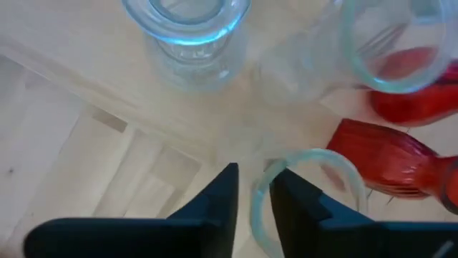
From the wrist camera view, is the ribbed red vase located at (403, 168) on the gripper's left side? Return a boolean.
False
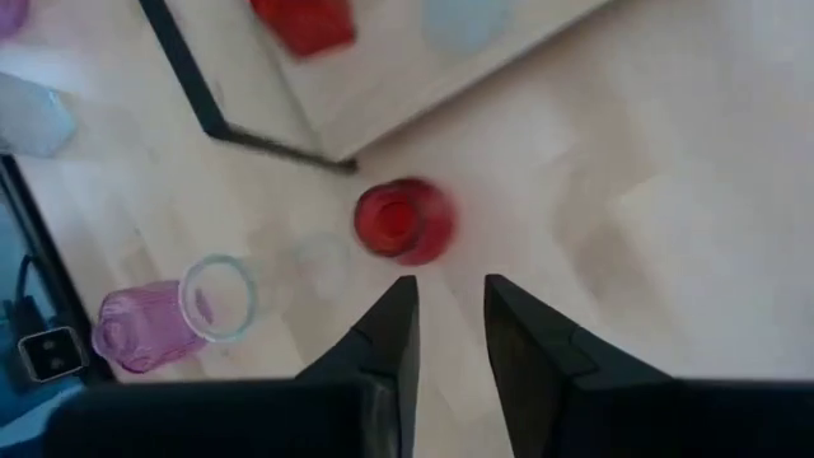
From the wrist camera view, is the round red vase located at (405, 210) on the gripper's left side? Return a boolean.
True
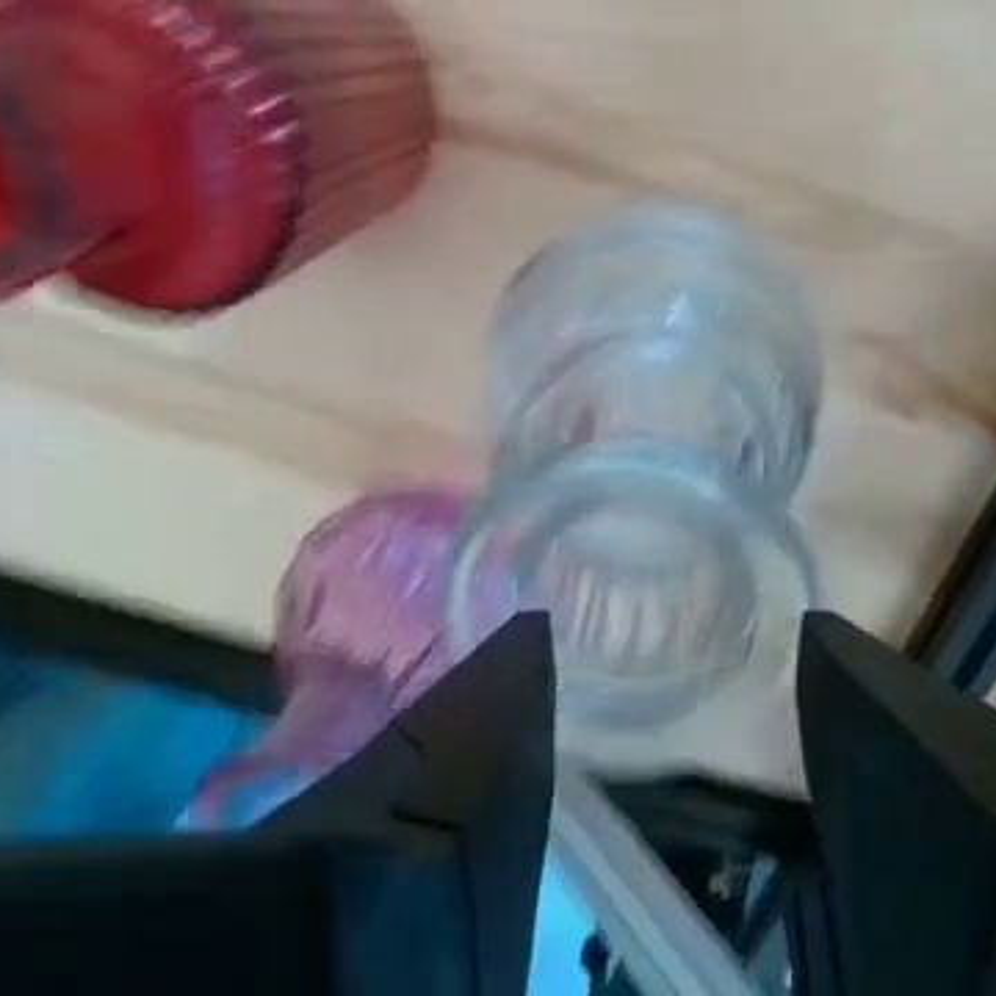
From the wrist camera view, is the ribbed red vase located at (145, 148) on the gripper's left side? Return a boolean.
True
